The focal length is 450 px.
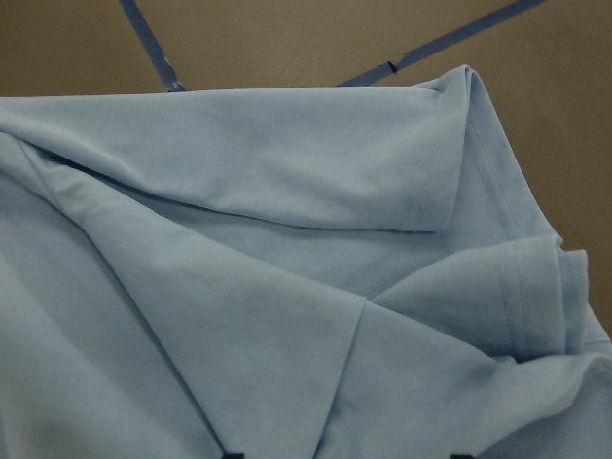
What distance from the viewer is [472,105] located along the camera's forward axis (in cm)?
24.7

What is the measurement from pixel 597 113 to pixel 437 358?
6.89 inches

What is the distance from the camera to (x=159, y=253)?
0.217 m

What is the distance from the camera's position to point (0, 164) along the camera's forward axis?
237mm

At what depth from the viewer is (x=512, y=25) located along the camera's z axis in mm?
291

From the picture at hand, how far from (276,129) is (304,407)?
14.9cm

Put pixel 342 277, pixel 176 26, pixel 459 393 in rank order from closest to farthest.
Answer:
pixel 459 393
pixel 342 277
pixel 176 26

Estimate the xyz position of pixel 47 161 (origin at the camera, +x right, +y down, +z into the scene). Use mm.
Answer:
(-138, -36, 240)

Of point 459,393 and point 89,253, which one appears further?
point 89,253

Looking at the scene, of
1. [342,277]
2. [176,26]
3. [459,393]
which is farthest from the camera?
[176,26]

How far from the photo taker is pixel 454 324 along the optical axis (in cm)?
20.5

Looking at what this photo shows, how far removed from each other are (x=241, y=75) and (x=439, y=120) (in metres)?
0.132

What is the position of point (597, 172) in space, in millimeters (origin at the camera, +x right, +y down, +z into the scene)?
(157, -31, 241)

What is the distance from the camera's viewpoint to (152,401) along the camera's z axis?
20.7 cm

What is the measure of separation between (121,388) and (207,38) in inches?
8.93

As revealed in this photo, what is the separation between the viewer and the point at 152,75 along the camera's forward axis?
297 mm

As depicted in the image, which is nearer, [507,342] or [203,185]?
[507,342]

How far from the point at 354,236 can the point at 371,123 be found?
0.206ft

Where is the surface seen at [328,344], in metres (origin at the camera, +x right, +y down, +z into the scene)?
(0.010, 0.053, 0.205)

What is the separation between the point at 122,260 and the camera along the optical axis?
21.8 centimetres

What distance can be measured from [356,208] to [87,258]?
0.477 ft

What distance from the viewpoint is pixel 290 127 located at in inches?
10.06

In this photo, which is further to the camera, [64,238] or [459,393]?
[64,238]
